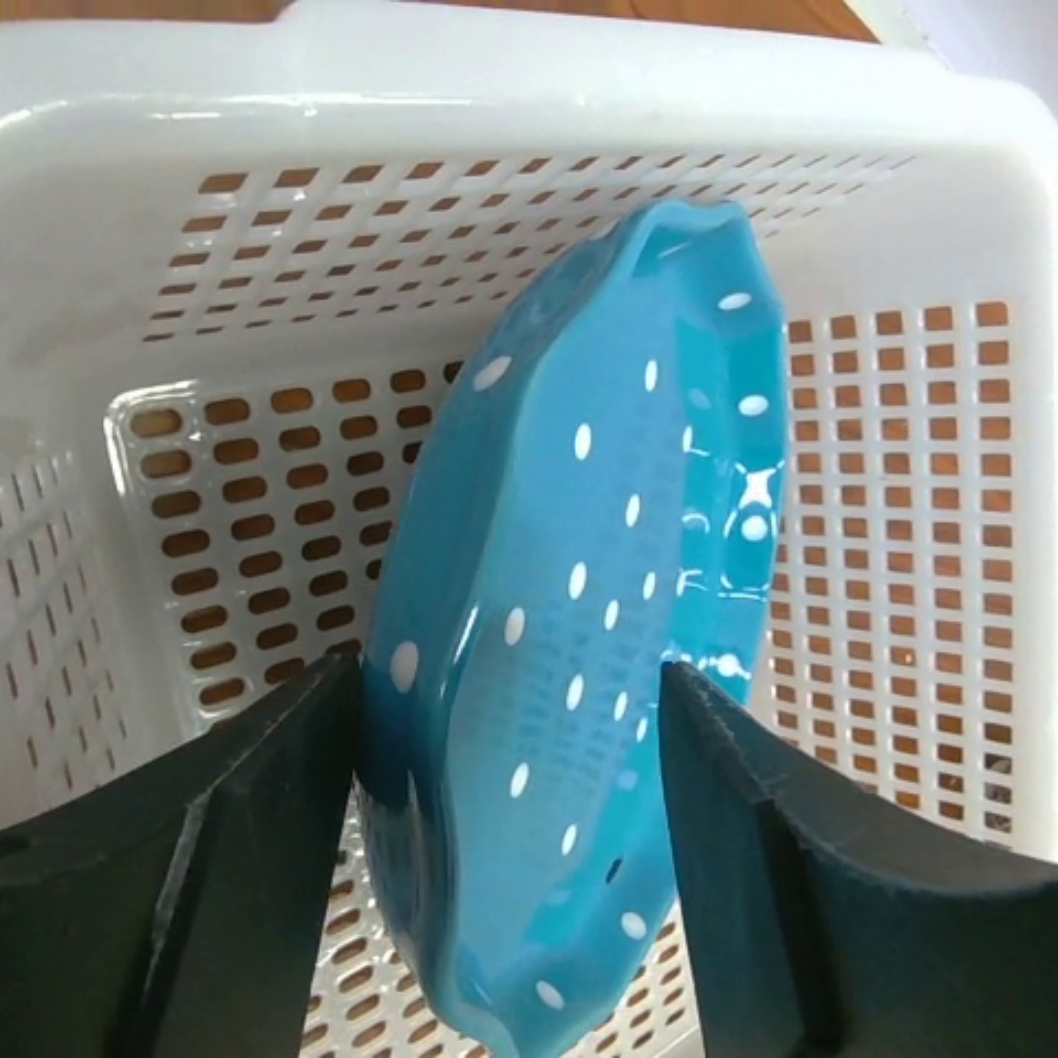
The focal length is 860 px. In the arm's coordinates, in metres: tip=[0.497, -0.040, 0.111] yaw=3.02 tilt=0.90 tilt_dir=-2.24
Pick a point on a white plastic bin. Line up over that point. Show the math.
White plastic bin: pixel (170, 276)
Where the gripper would land: (506, 678)
Error right in the image ~ -0.046 m
Error up in the image ~ 0.068 m
Image right, in the arm's axes = (cos(yaw), sin(yaw)) = (cos(3.02), sin(3.02)) = (-0.993, 0.121)
Image up, in the arm's axes = (-sin(yaw), cos(yaw)) = (-0.121, -0.993)
Move = error right * image right + error up * image up = -0.046 * (-0.993, 0.121) + 0.068 * (-0.121, -0.993) = (0.037, -0.073) m
New position = tip + move = (0.497, -0.040) + (0.037, -0.073) = (0.534, -0.113) m
Distance to move = sqrt(0.037**2 + (-0.073)**2) = 0.082 m
Lined up before the move (within 0.02 m)? 0.082 >= 0.02, so no
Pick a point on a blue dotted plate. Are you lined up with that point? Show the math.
Blue dotted plate: pixel (587, 534)
Where the gripper would land: (506, 678)
Error right in the image ~ 0.016 m
Error up in the image ~ 0.024 m
Image right, in the arm's axes = (cos(yaw), sin(yaw)) = (cos(3.02), sin(3.02)) = (-0.993, 0.121)
Image up, in the arm's axes = (-sin(yaw), cos(yaw)) = (-0.121, -0.993)
Move = error right * image right + error up * image up = 0.016 * (-0.993, 0.121) + 0.024 * (-0.121, -0.993) = (-0.019, -0.022) m
New position = tip + move = (0.497, -0.040) + (-0.019, -0.022) = (0.478, -0.062) m
Distance to move = sqrt((-0.019)**2 + (-0.022)**2) = 0.029 m
Lined up (within 0.02 m)? 0.029 >= 0.02, so no
